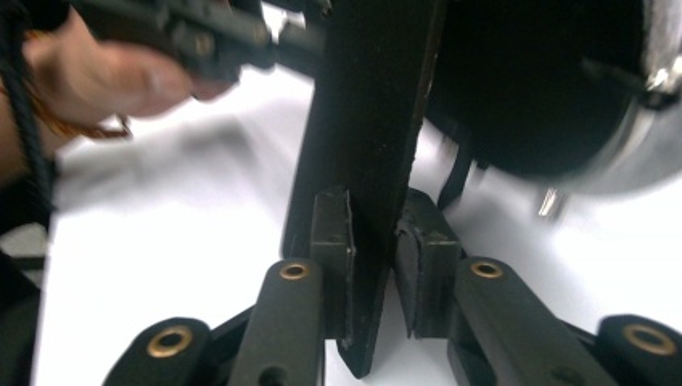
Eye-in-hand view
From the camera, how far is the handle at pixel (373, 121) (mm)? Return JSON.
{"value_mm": 84}
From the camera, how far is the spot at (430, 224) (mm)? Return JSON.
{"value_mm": 77}
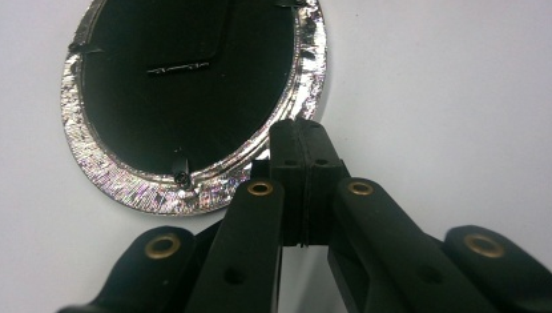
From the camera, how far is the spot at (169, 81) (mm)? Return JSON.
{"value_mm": 129}
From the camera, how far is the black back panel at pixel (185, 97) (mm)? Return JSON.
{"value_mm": 125}
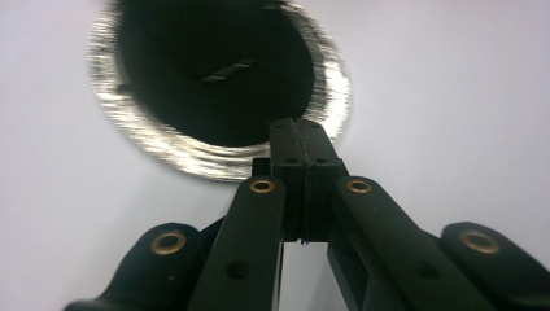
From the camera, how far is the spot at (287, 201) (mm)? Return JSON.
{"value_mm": 83}
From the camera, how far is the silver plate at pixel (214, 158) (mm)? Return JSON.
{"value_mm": 134}
